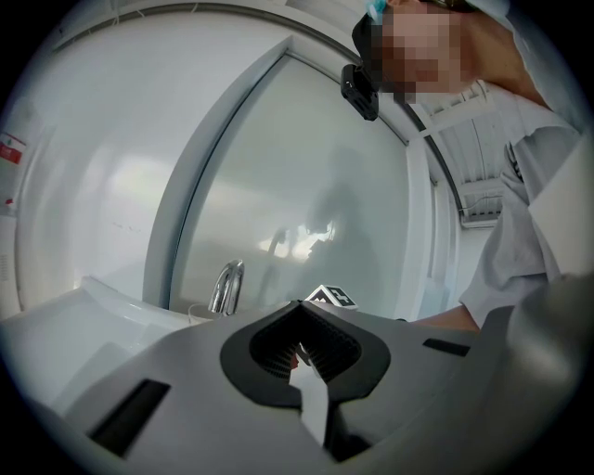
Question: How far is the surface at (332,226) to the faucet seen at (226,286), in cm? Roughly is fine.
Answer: 60 cm.

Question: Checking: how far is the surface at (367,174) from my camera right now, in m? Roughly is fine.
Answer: 0.86 m.

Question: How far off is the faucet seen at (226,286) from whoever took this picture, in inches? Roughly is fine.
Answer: 8 in.

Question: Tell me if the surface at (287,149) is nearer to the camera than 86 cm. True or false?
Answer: True.

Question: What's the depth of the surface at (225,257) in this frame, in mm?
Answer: 498 mm.

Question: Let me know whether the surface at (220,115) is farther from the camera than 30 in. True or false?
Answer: False.

